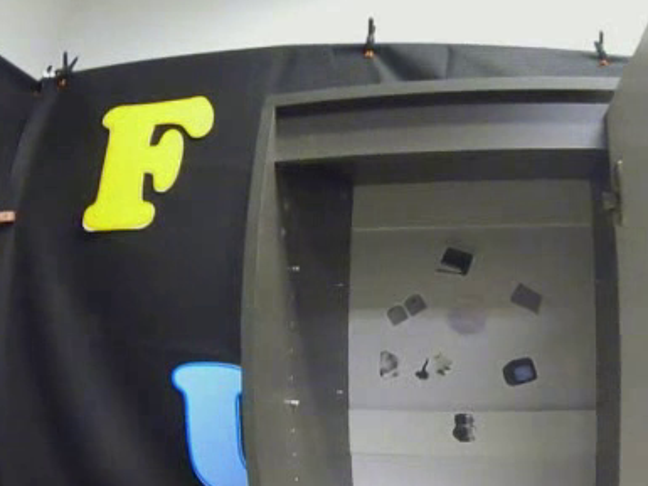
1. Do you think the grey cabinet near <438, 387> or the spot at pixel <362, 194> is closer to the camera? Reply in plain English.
From the camera's viewpoint, the closer of the grey cabinet near <438, 387> and the spot at pixel <362, 194> is the grey cabinet near <438, 387>.
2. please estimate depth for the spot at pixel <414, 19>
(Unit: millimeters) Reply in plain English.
From the lens, the spot at pixel <414, 19> is about 1193 millimeters away.
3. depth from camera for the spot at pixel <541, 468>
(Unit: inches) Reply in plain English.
The spot at pixel <541, 468> appears at a camera distance of 26.0 inches.
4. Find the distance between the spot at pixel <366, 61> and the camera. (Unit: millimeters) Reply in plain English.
The depth of the spot at pixel <366, 61> is 1068 millimeters.
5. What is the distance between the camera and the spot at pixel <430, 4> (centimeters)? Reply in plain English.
The spot at pixel <430, 4> has a depth from the camera of 120.2 centimeters.
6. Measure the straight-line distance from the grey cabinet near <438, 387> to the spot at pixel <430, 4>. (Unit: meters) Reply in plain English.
From the grey cabinet near <438, 387> to the spot at pixel <430, 4> it is 1.008 meters.
